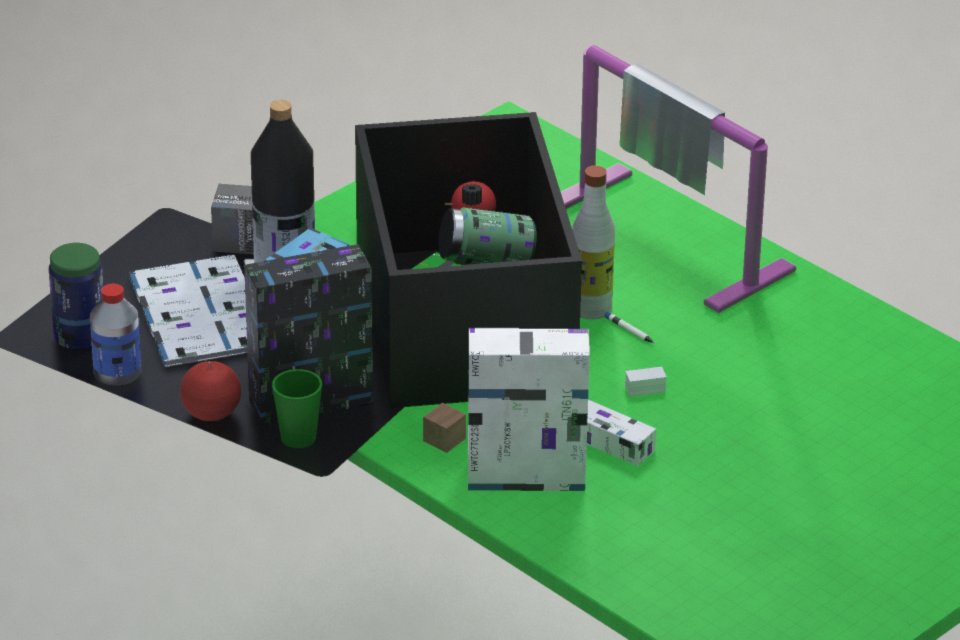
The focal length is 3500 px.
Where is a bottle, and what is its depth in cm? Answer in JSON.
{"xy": [115, 338], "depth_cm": 477.8}
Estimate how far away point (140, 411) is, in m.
6.285
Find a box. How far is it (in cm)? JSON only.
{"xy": [310, 326], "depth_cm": 468.6}
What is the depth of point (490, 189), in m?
4.977
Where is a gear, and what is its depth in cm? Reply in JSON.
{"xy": [472, 194], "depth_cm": 492.0}
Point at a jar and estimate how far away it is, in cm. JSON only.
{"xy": [74, 293], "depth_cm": 482.9}
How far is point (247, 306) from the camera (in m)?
4.695
